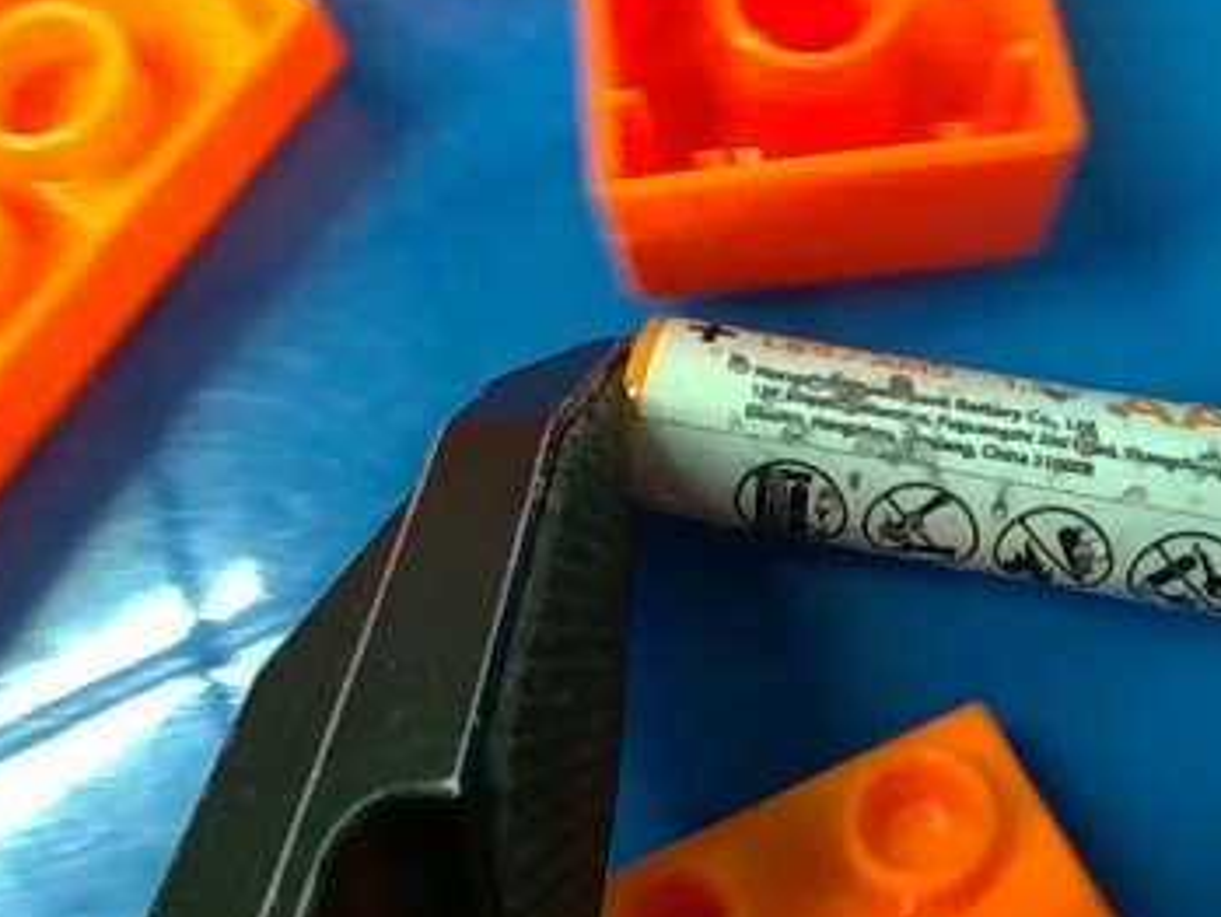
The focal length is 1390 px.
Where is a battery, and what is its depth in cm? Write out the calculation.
Pixel: (1135, 498)
Edges: (966, 564), (1000, 374)
Apparent span = sqrt((1000 - 966)^2 + (564 - 374)^2) = 193 px
Actual span ≈ 1.3 cm
Distance = focal length * actual span / apparent span = 1390 * 1.3 / 193 = 9.4 cm
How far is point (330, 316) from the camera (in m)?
0.108
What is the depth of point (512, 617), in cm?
6.9
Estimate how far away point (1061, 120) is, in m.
0.090
